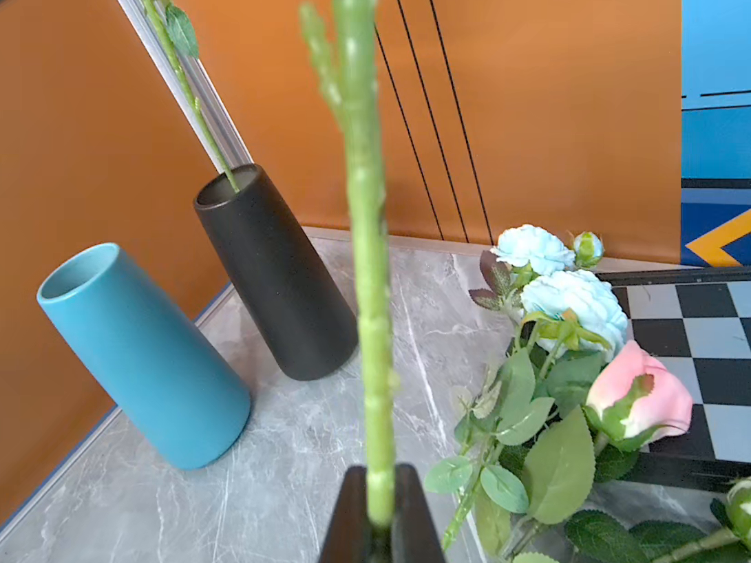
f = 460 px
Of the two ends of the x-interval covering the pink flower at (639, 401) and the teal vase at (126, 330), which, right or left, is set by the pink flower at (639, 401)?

right

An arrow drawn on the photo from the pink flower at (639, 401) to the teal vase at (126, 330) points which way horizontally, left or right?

left

